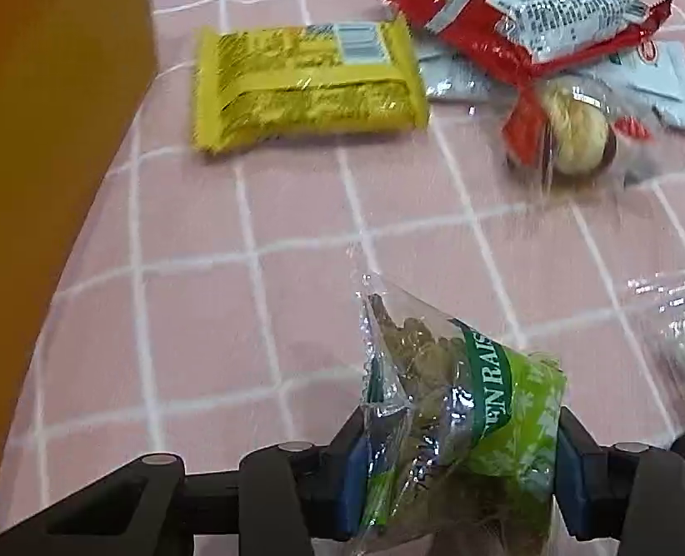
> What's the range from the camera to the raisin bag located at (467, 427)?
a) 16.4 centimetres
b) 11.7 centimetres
b
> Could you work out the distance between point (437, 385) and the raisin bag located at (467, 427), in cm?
1.0 centimetres
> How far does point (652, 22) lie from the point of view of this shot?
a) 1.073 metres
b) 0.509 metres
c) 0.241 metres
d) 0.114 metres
c
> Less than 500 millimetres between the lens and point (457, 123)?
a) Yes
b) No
a
